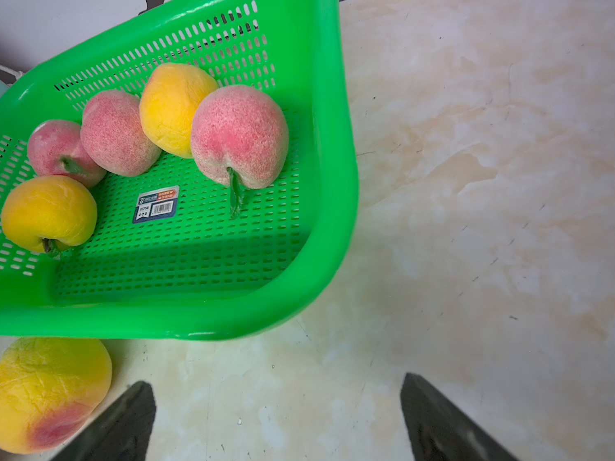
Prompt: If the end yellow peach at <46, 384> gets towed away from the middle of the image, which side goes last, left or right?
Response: right

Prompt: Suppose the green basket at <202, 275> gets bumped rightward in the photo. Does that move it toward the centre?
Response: yes

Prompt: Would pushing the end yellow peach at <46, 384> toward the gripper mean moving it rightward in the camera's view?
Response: yes

